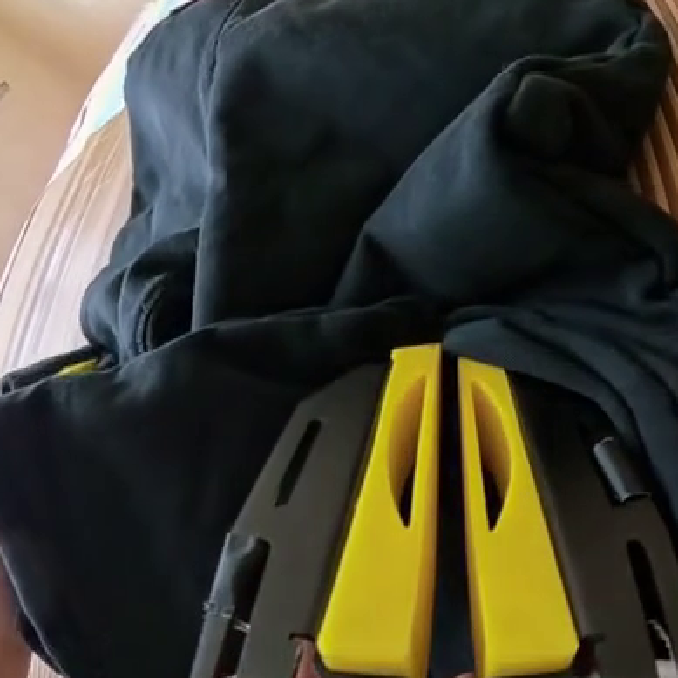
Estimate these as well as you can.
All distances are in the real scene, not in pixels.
The distance of pixel column 558, row 603 from pixel column 347, row 603 is about 3 cm.
The depth of pixel column 46, row 150 is 150 cm.
The estimated depth of pixel column 347, row 603 from the camera is 6 cm.
In this image, the depth of pixel column 86, row 65 is roughly 154 cm.
